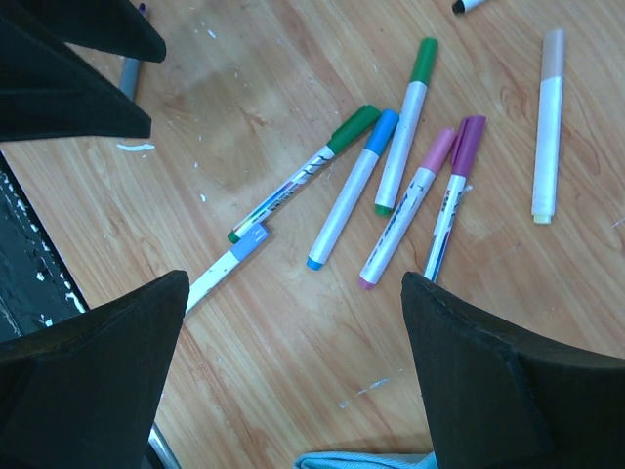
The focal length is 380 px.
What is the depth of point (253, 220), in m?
0.279
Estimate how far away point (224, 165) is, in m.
0.291
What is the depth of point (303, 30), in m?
0.276
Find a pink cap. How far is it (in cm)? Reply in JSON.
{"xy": [435, 158], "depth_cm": 25.4}
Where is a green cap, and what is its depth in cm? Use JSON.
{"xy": [426, 58], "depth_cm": 25.3}
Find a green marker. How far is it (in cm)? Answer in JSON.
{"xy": [367, 114], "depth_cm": 26.1}
